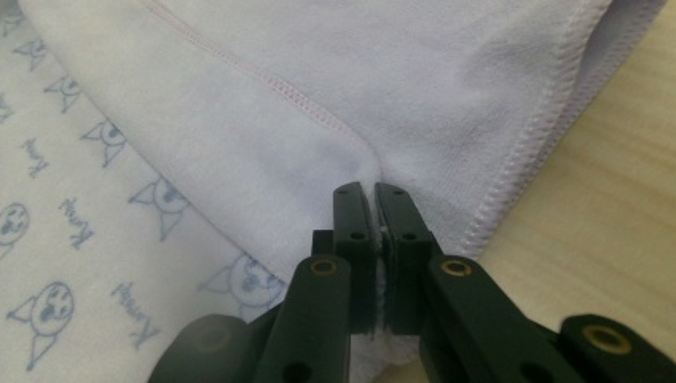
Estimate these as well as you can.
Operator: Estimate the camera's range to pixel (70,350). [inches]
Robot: Approximately 4.7 inches.
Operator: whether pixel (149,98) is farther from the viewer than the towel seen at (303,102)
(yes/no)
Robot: Yes.
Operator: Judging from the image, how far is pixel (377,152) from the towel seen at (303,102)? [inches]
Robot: Approximately 1.8 inches.
